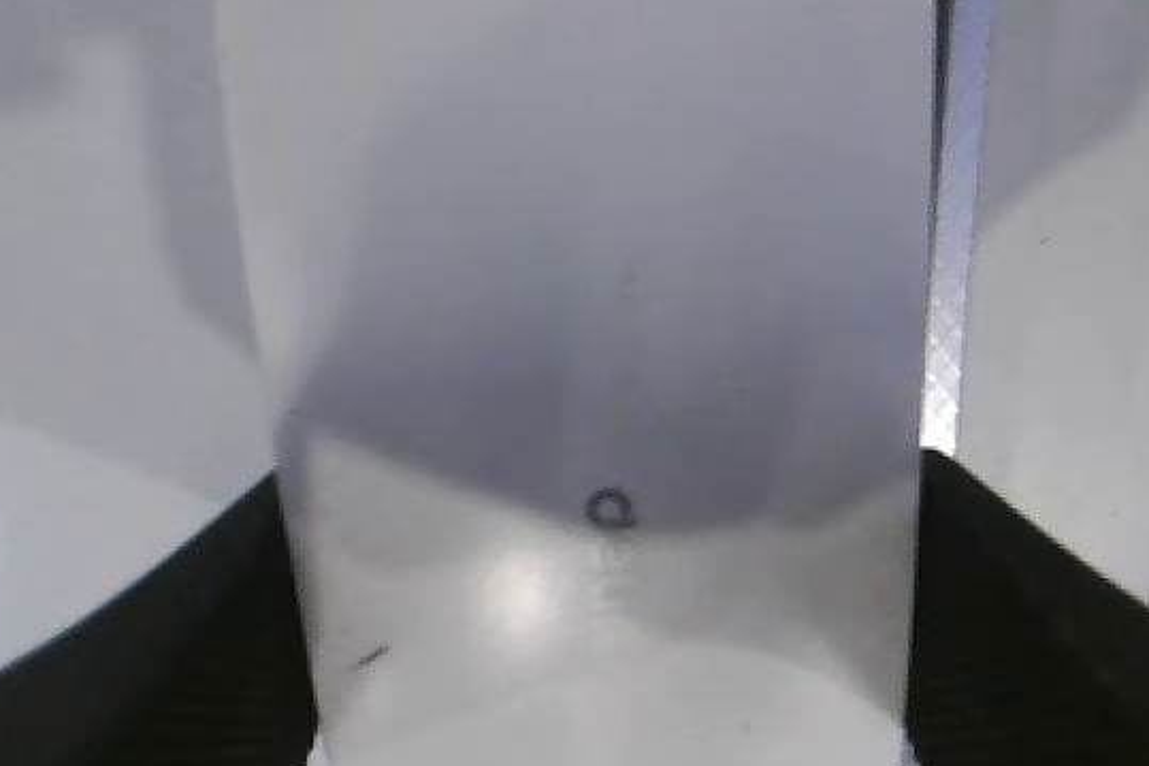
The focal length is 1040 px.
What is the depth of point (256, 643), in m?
0.094
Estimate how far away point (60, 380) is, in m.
0.138
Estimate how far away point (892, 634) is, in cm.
10.4
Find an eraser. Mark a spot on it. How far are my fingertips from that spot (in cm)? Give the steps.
Where the fingertips would meet: pixel (608, 513), depth: about 12.1 cm
Eraser: pixel (572, 205), depth: about 8.8 cm
Forward = object depth - fingertip depth = 8.8 - 12.1 = -3.3 cm
Right of the fingertips: about -0.3 cm
Down from the fingertips: about -3.3 cm
Distance = sqrt(forward^2 + right^2 + down^2) = sqrt((-3.3)^2 + (-0.3)^2 + (-3.3)^2) = 4.7 cm
